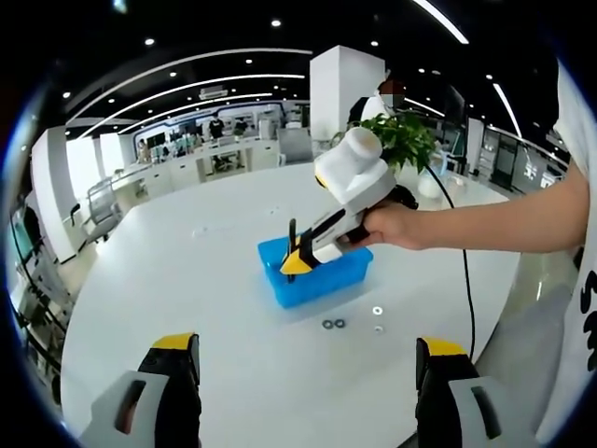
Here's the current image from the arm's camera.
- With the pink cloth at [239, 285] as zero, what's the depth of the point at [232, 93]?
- I don't see the pink cloth anywhere in the frame.
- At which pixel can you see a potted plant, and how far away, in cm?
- [406, 140], 55.2 centimeters
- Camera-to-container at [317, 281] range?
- Roughly 28.7 centimeters.
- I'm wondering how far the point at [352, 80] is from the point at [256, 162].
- Roughly 188.7 centimeters.
